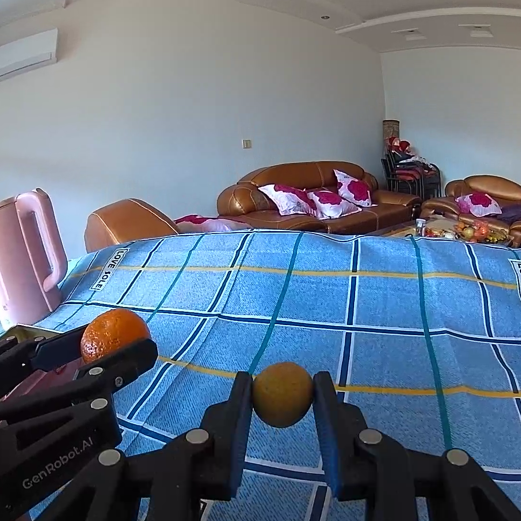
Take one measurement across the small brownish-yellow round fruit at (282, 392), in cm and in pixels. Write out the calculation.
Actual size ≈ 2.6 cm
Edge pixels: (282, 362), (282, 427)
Apparent size = 427 - 362 = 65 px
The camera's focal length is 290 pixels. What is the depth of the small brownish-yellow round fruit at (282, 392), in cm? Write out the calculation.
Distance from the camera = focal length × actual size / apparent size = 290 × 2.6 / 65 = 11.6 cm
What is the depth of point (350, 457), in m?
0.071
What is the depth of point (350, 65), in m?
2.880
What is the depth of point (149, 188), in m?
2.109
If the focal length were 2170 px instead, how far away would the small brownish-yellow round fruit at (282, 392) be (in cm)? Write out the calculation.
Distance from the camera = focal length × actual size / apparent size = 2170 × 2.6 / 65 = 86.8 cm
